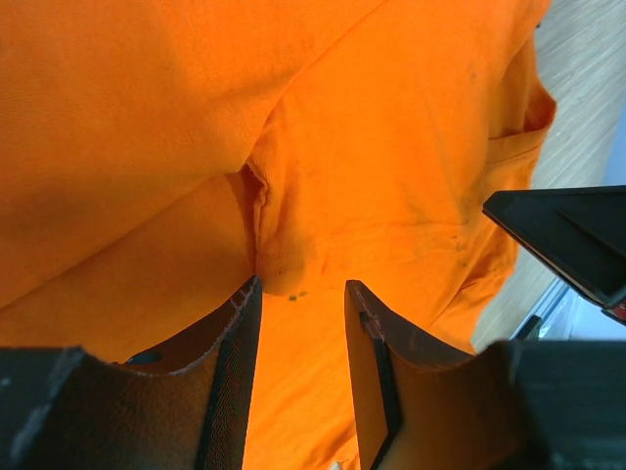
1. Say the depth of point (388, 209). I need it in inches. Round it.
Roughly 8in.
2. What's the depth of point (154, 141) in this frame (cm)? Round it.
Roughly 11cm.
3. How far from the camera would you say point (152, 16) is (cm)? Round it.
Roughly 10cm.
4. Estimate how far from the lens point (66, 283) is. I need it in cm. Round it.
Roughly 11cm.
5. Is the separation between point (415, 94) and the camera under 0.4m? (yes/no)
Yes.
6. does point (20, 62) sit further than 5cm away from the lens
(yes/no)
Yes.
